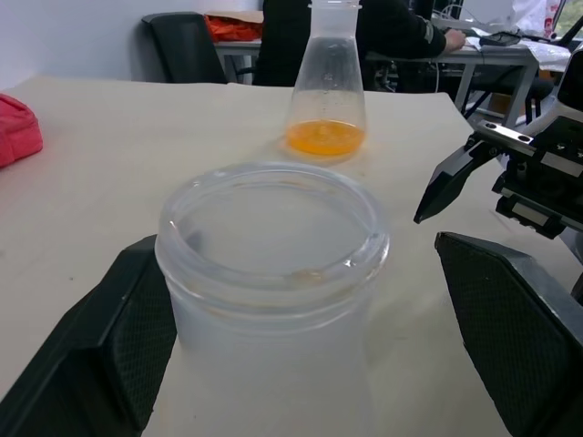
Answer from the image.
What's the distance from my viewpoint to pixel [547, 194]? 7.4 in.
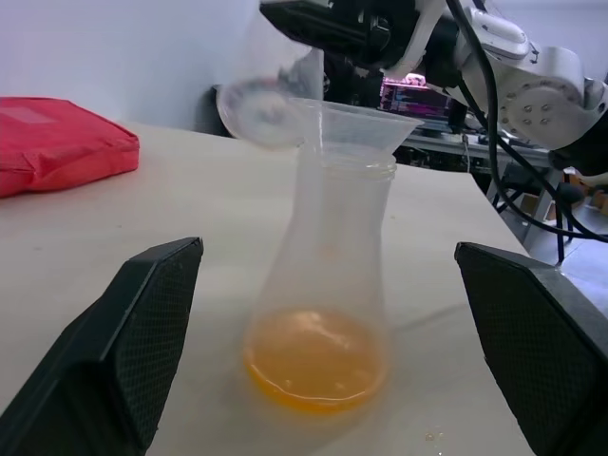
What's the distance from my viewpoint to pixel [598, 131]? 10.5 in.
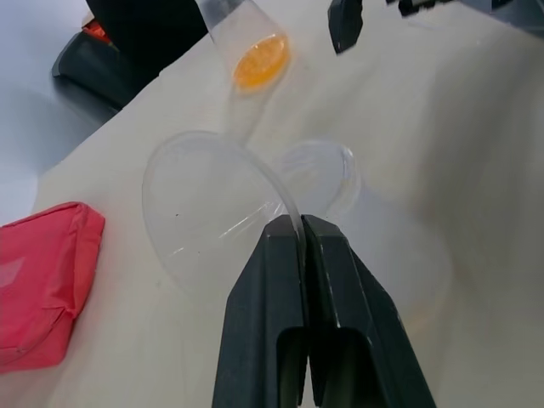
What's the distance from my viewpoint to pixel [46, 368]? 15.7 in.
